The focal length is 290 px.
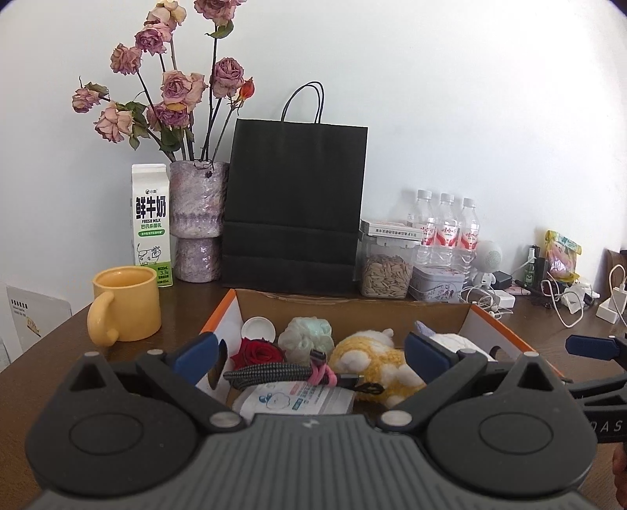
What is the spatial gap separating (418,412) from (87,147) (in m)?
0.876

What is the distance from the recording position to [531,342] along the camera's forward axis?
15.47 inches

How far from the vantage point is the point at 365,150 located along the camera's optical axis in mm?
501

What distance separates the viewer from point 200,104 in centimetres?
55.8

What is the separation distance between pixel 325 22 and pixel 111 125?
1.735ft

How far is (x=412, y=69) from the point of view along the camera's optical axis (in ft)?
1.851

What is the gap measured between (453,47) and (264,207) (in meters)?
0.650

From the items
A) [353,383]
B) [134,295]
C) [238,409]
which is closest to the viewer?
[238,409]

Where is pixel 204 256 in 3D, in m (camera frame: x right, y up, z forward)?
(-0.213, 0.011, 0.555)

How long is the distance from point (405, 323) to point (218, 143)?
50.8cm

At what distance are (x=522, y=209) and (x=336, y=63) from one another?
0.626m

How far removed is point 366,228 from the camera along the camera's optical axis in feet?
1.624

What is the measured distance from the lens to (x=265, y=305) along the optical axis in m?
0.355

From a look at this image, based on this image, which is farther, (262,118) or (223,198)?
(262,118)

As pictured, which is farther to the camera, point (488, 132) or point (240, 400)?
point (488, 132)

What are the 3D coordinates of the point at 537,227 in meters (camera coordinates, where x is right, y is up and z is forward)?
(0.667, 0.101, 0.673)

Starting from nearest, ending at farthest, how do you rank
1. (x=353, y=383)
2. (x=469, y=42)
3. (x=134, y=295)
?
(x=353, y=383) < (x=134, y=295) < (x=469, y=42)

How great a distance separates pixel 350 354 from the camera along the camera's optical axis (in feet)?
0.792

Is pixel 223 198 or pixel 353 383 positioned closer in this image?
pixel 353 383

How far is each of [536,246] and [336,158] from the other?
0.661 meters

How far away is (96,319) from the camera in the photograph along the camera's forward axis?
255 millimetres

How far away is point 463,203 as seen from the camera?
24.70 inches

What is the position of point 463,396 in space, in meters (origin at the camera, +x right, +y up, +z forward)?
(0.045, -0.040, 0.072)
